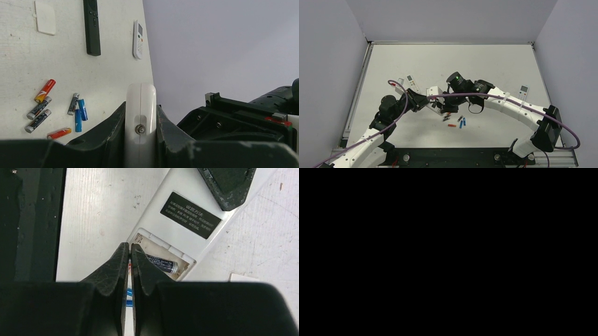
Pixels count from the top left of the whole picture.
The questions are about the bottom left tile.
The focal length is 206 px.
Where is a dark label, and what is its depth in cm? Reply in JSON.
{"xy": [191, 215], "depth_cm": 13.1}
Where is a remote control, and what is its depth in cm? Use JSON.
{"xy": [176, 233], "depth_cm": 13.5}
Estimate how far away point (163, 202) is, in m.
0.131
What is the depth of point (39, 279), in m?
0.332
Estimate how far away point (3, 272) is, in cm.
33.0
